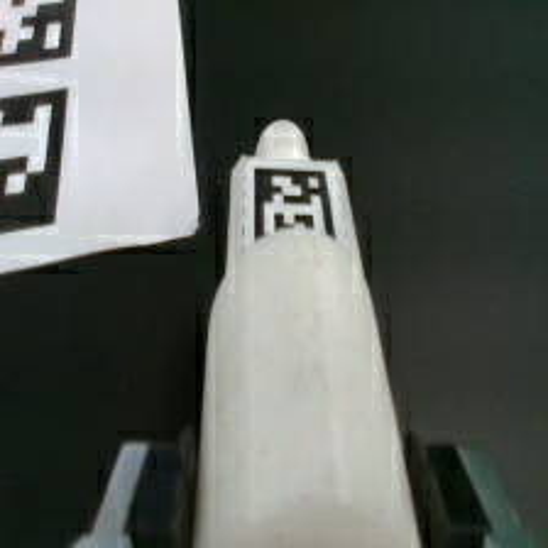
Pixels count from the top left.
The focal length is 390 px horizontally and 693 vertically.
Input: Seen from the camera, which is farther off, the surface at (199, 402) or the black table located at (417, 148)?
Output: The black table located at (417, 148).
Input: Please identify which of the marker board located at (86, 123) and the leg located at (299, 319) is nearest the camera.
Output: The leg.
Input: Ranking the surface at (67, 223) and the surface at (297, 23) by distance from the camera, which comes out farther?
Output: The surface at (297, 23).
